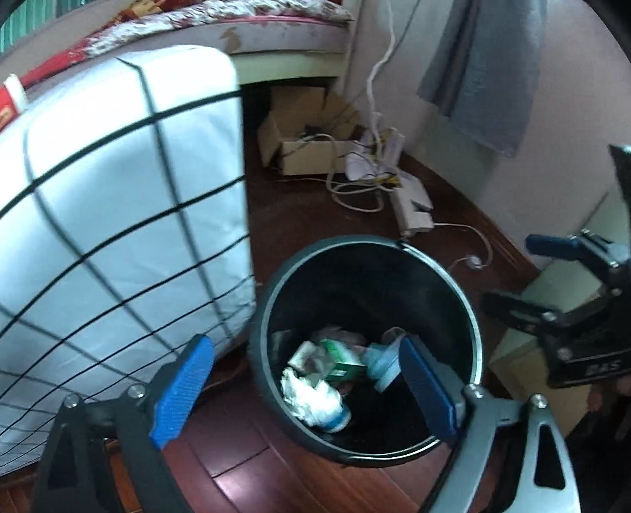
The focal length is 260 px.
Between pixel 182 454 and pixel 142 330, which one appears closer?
pixel 142 330

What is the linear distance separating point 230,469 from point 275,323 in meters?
0.283

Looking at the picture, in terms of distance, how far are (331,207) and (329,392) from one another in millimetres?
479

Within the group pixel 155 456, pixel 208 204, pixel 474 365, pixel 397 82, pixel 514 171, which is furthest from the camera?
pixel 397 82

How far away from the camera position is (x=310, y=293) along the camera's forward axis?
331mm

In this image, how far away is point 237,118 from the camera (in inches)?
3.29

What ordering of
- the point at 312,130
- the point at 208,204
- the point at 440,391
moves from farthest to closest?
the point at 312,130, the point at 208,204, the point at 440,391

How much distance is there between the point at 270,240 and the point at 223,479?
1.651 ft

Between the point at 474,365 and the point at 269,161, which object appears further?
the point at 269,161

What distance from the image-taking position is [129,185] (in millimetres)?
69

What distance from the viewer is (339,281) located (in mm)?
340

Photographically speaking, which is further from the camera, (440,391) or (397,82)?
(397,82)

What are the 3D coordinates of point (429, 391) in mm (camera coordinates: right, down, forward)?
(41, 47, 76)

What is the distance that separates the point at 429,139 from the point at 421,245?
0.371m

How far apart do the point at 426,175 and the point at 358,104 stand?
0.369 m

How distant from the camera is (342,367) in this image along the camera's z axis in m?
0.337

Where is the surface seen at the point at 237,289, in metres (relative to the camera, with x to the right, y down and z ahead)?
(-0.052, 0.021, 0.166)

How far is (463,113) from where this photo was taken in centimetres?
44.4

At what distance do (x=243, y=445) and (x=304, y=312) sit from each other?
24.7 centimetres

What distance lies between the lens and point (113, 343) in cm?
11.1

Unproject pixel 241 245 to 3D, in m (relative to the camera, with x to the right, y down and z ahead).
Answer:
(-0.040, -0.006, 0.137)

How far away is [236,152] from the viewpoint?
0.094 meters

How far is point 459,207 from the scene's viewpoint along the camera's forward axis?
28.68 inches
